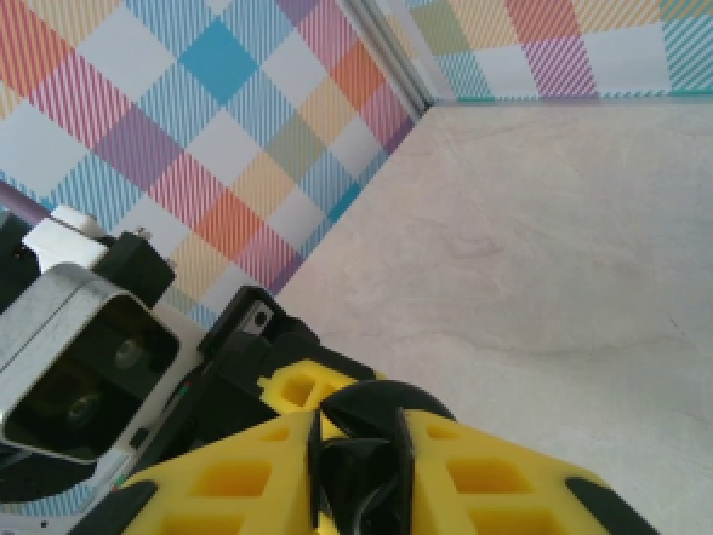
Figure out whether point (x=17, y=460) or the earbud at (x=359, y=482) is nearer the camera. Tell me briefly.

Pretty sure it's the earbud at (x=359, y=482).

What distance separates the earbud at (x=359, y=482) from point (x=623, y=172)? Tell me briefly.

About 508 mm, straight-line.

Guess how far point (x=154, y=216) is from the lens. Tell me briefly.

About 654 mm from the camera.

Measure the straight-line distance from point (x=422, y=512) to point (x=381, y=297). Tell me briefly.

My estimate is 522 mm.

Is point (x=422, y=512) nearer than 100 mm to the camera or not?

Yes

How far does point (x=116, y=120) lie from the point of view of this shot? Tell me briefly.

592 mm or so.

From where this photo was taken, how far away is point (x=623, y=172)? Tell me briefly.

I'd say 474 mm.

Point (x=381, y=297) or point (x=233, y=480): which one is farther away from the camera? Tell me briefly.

I'd go with point (x=381, y=297).

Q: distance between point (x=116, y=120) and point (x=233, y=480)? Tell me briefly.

I get 648 mm.

